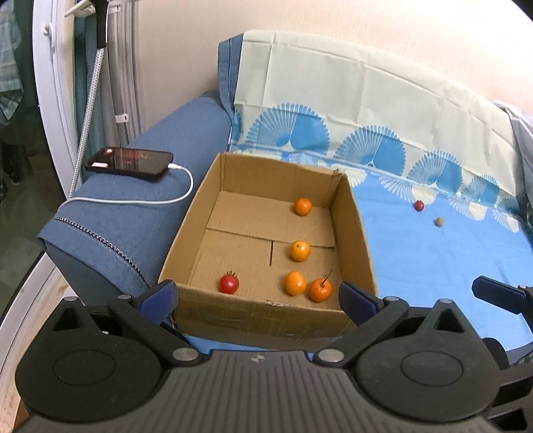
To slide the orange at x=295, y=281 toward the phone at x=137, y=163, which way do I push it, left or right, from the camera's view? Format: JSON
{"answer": "left"}
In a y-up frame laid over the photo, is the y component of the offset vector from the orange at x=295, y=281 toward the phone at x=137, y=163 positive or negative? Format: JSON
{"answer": "positive"}
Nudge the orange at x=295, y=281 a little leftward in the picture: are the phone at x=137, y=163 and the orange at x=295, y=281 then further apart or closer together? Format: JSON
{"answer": "closer together"}
